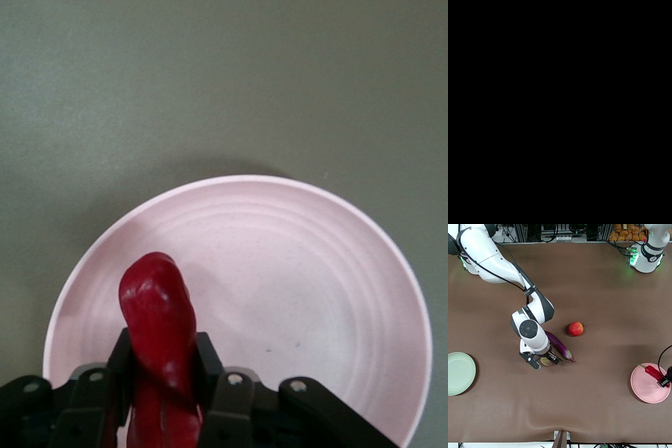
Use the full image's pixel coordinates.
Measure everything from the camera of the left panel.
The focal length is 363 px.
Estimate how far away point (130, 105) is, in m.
0.193
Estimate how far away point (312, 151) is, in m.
0.202
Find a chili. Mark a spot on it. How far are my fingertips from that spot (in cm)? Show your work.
Where the fingertips would meet: pixel (167, 364), depth ≈ 16.4 cm
Chili: pixel (159, 327), depth ≈ 13.1 cm
Forward = object depth - fingertip depth = 13.1 - 16.4 = -3.3 cm
Right of the fingertips ≈ -0.1 cm
Down from the fingertips ≈ -2.6 cm
Total distance = √(forward² + right² + down²) = √((-3.3)² + (-0.1)² + (-2.6)²) = 4.2 cm
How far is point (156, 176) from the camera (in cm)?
19.8
